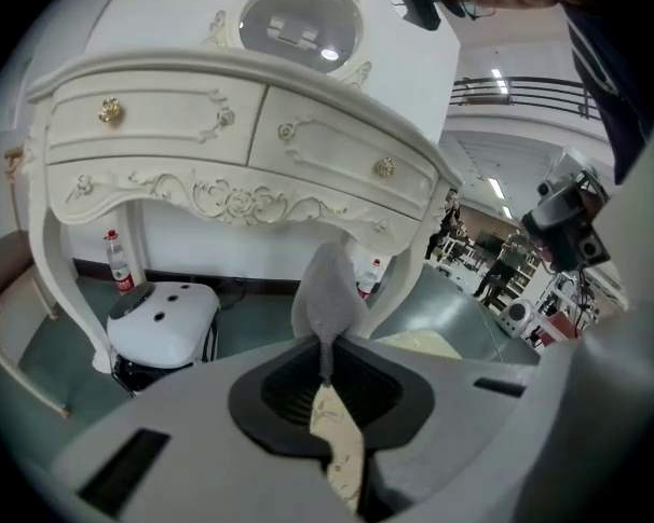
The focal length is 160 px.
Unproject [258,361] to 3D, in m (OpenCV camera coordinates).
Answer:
(-0.034, 0.051, 0.071)

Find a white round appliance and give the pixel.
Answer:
[160, 315]

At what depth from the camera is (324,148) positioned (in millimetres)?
214

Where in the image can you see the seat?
[426, 345]

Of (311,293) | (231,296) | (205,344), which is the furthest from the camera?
(231,296)

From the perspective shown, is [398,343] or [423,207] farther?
[423,207]

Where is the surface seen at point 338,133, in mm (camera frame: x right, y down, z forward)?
(17, -193, 207)

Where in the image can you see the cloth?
[327,293]

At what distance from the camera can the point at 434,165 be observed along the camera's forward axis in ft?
0.901

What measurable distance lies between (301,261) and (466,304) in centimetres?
200.7

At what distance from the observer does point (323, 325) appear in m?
0.104

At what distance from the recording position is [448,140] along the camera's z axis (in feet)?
7.708

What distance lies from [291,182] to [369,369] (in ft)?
0.795

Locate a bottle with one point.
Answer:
[119, 266]

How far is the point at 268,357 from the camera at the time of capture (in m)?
0.075

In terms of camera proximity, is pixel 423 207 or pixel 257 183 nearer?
pixel 257 183

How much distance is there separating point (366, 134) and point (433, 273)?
8.191 feet

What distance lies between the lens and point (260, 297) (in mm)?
790

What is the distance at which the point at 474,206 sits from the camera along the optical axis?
456.7cm

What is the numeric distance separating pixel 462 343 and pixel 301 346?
1.471 m

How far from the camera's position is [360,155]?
23.0cm

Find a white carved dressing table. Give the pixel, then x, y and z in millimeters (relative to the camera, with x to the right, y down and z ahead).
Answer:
(229, 126), at (-128, -177, 157)
